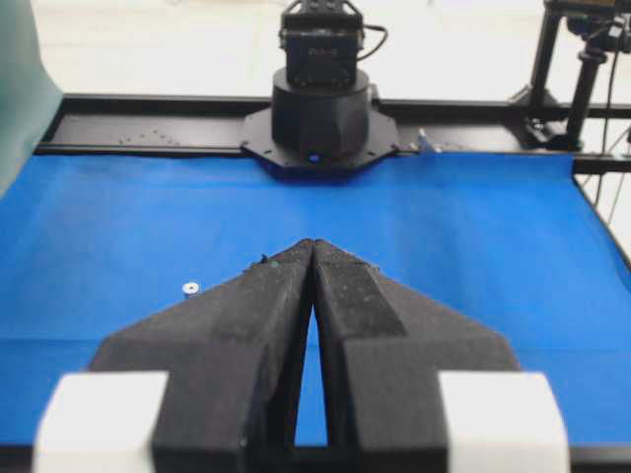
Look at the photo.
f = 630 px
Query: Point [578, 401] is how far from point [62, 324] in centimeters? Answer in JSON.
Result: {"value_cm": 39.6}
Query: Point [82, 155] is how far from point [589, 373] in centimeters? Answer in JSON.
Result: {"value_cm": 60.6}
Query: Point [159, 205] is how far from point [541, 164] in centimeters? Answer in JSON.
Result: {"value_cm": 44.5}
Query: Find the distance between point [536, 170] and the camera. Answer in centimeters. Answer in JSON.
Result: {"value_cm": 74.4}
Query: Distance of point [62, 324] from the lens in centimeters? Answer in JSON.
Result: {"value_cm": 50.5}
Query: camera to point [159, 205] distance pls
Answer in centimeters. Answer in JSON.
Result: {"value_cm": 66.8}
